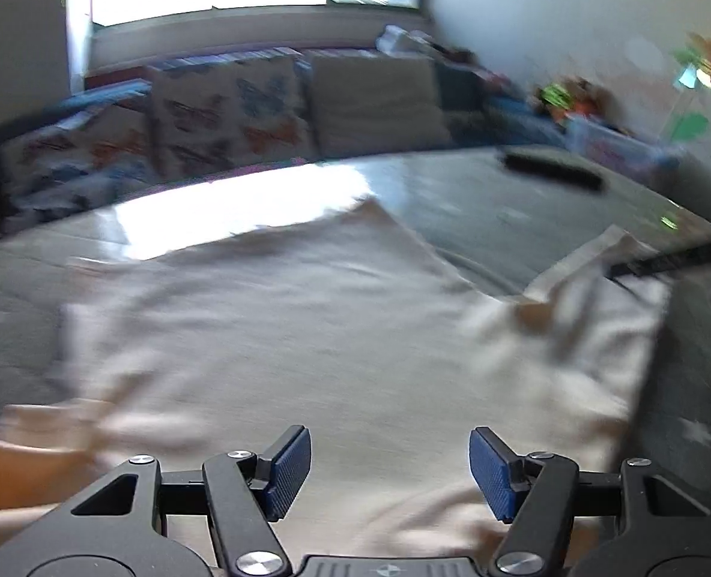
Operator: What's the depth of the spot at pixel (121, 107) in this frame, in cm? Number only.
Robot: 140.6
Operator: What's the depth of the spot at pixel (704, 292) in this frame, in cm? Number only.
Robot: 33.7
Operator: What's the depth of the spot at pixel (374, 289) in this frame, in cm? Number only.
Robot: 32.3
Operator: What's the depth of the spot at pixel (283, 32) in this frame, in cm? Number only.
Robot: 224.8
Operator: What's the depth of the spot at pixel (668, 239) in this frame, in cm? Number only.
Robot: 43.4
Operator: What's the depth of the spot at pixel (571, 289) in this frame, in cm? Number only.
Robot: 32.2
